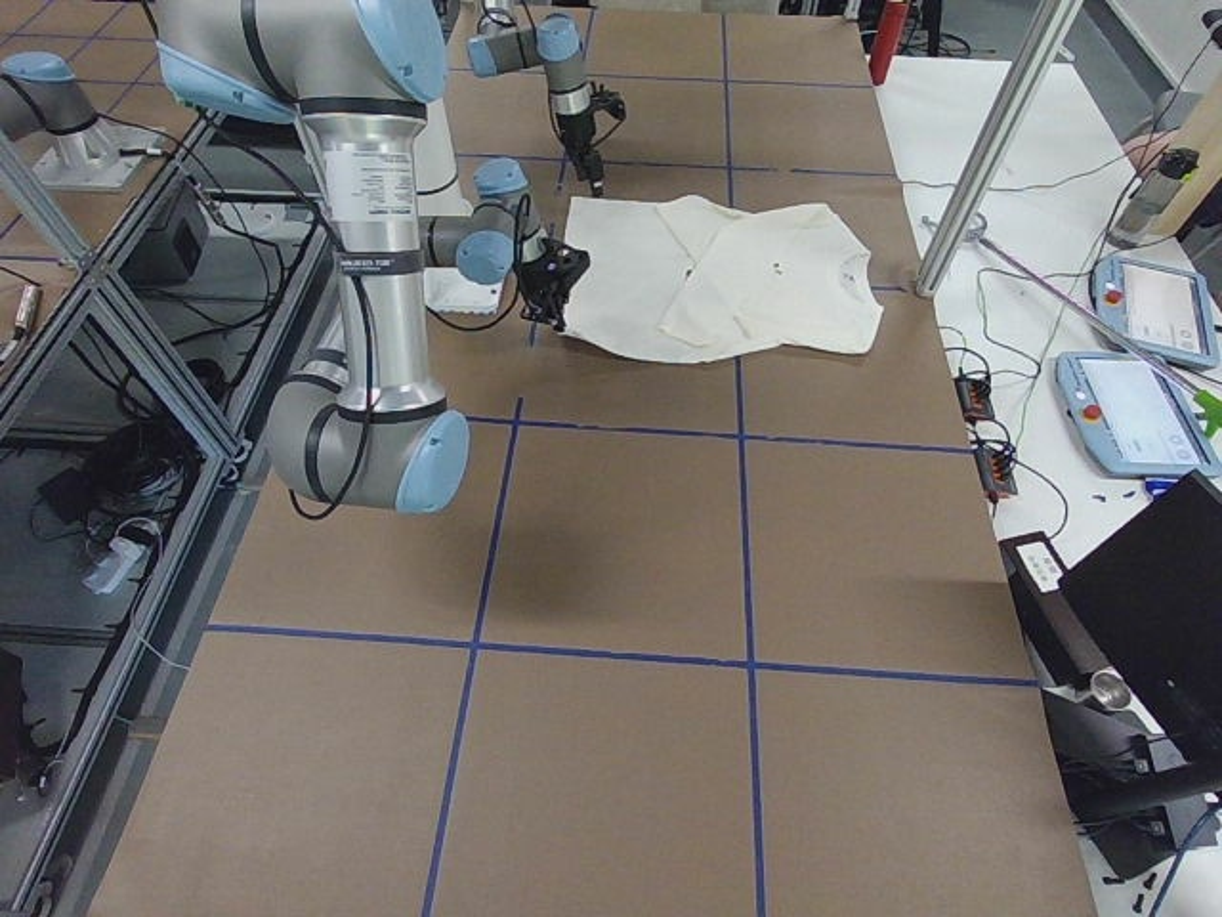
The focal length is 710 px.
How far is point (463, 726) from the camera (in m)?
0.96
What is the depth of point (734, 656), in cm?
101.3
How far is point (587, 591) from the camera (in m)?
1.07
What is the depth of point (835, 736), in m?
0.95
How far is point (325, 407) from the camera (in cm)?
78.6
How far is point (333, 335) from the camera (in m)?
0.89
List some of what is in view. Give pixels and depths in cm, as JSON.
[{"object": "aluminium frame post", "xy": [1047, 35], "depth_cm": 102.5}, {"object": "red fire extinguisher", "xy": [883, 56], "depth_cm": 206.1}]
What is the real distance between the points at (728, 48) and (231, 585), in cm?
190.7
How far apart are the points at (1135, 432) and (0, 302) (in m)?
2.27
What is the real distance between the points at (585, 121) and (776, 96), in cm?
75.1
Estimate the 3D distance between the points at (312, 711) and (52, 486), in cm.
157.4
